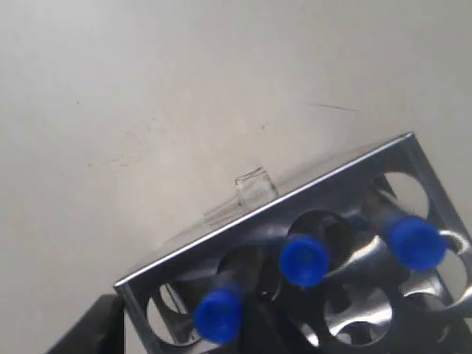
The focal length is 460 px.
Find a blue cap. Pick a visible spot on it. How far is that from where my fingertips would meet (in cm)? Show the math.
Where the fingertips would meet: pixel (184, 327), depth ≈ 12.0 cm
Blue cap: pixel (304, 261), depth ≈ 11.5 cm
Ahead = object depth − fingertip depth = 11.5 − 12.0 = -0.5 cm
Right of the fingertips ≈ 3.0 cm
Down from the fingertips ≈ -1.8 cm
Straight-line distance = √(ahead² + right² + down²) = √((-0.5)² + 3.0² + (-1.8)²) = 3.5 cm
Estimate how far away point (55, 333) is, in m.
0.240
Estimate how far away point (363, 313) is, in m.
0.149
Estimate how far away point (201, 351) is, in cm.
15.0
